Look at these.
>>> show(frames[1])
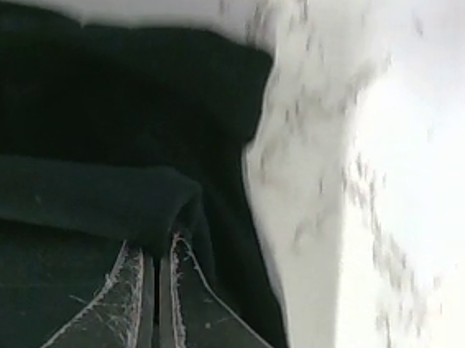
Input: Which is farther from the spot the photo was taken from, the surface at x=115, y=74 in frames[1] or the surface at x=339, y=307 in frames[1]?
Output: The surface at x=339, y=307 in frames[1]
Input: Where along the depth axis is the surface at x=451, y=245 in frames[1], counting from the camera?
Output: 23.5 centimetres
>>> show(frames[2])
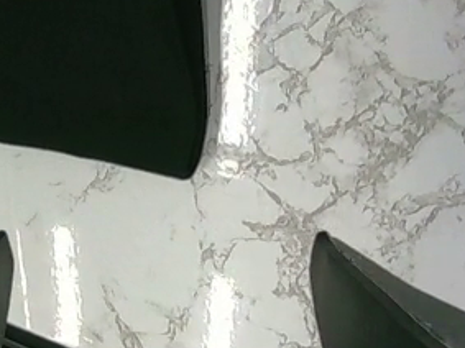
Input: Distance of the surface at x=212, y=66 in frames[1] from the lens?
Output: 22.3 centimetres
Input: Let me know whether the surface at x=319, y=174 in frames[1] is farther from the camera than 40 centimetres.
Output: Nope
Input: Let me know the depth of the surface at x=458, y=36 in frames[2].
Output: 21.3 centimetres
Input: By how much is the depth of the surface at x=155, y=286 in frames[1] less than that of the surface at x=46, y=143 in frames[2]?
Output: 17.7 centimetres
